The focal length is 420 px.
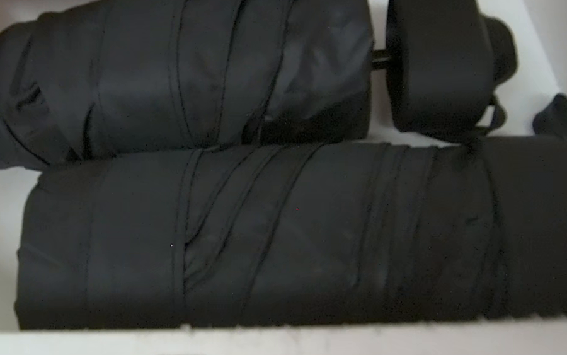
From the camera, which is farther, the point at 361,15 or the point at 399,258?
the point at 361,15

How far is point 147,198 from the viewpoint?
0.120m

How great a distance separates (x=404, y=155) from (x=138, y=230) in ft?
0.254

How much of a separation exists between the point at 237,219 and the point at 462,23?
0.288ft

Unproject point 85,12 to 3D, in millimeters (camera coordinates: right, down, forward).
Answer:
(-73, -56, 148)

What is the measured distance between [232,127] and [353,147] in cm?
3.7

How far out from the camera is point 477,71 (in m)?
0.134

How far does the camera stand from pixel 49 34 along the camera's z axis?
144mm

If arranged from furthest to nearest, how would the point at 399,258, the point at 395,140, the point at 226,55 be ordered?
the point at 395,140 > the point at 226,55 > the point at 399,258

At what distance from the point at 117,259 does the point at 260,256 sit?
0.133 feet

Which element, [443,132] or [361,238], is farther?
[443,132]

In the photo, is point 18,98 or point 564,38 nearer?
point 18,98

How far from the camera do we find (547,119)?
15.5 cm

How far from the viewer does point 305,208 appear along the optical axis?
11.6 cm

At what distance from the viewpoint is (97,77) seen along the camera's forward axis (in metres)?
0.134

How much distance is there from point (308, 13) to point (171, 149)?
2.29 inches

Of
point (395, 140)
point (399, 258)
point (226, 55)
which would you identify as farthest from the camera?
point (395, 140)

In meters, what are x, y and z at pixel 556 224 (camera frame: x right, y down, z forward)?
(0.064, 0.011, 0.114)

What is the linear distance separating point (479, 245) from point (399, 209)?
0.020 m

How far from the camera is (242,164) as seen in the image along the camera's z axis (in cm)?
12.4

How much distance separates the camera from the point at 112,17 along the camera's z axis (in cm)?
14.2

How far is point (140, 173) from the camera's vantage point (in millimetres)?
124

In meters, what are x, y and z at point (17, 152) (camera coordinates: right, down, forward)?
(-0.104, -0.009, 0.151)
